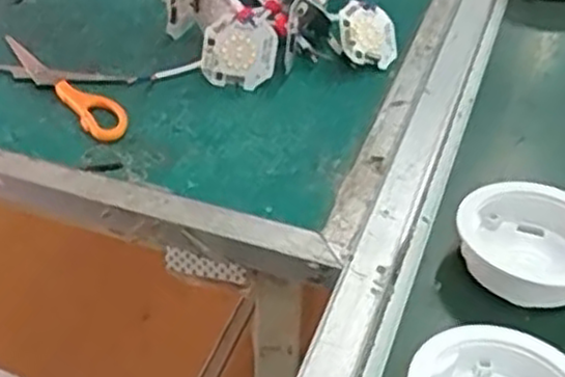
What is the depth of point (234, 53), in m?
0.511
